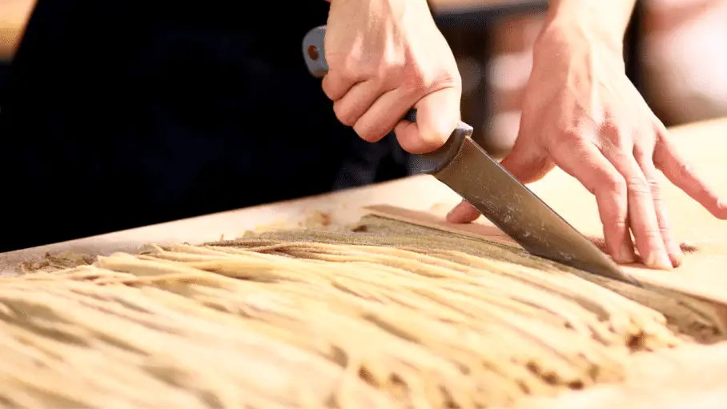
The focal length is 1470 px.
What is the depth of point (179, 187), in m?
1.182
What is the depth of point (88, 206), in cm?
117.2
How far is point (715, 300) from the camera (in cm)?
86.3
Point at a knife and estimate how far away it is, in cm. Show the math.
Pixel: (493, 190)
Edges: (303, 42), (637, 282)
Span in the image = √((637 - 303)² + (282 - 42)²) = 411 px
True span ≈ 26.9 cm
Depth = focal length · true span / span in the image = 1470 · 26.9 / 411 = 96.2 cm
